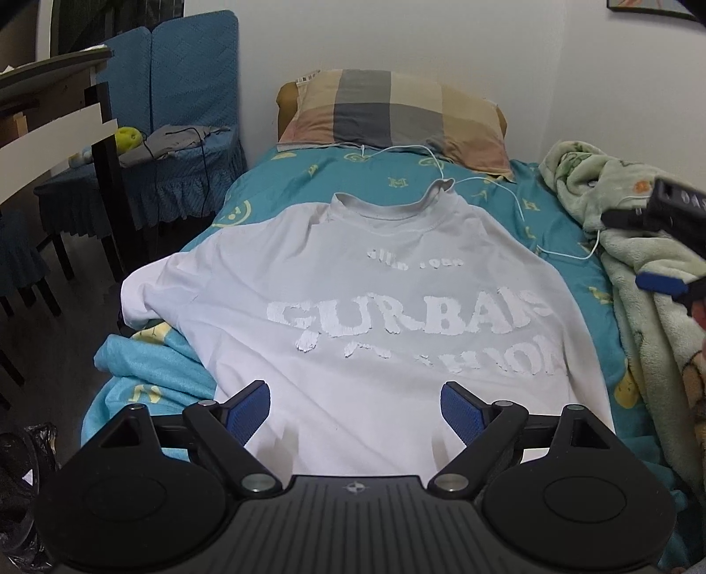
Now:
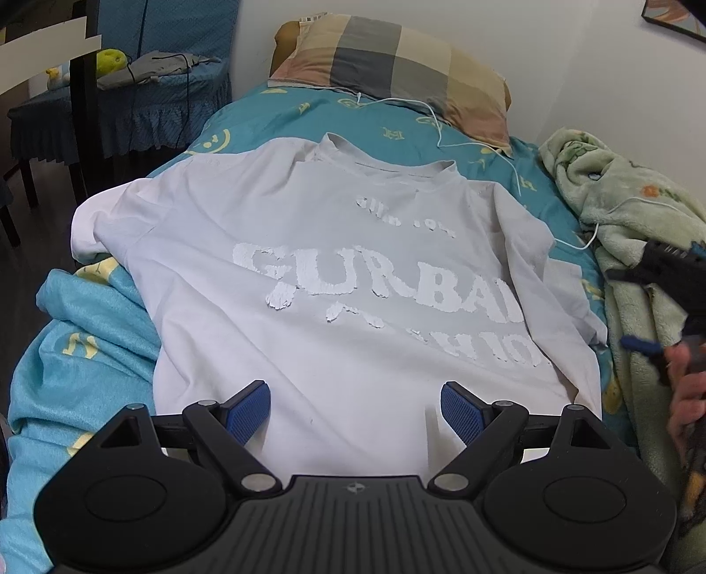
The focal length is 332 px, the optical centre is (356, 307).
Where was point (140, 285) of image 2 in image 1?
[194, 341]
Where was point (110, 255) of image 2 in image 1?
[163, 320]
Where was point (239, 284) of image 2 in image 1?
[274, 335]
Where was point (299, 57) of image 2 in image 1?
[302, 118]
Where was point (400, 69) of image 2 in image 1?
[397, 116]
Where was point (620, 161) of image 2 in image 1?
[612, 163]
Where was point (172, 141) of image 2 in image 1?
[197, 210]
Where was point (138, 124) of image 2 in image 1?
[163, 197]
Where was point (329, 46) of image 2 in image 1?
[328, 103]
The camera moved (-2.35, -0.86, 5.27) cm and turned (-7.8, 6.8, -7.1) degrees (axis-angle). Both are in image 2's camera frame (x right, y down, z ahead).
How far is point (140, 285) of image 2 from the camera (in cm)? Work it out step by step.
In image 1: (194, 341)
Lens distortion: too large to triangulate
Estimated depth ≈ 19.6 cm
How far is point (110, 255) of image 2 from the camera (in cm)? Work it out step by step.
In image 1: (163, 320)
Lens distortion: too large to triangulate
Estimated depth ≈ 23.1 cm
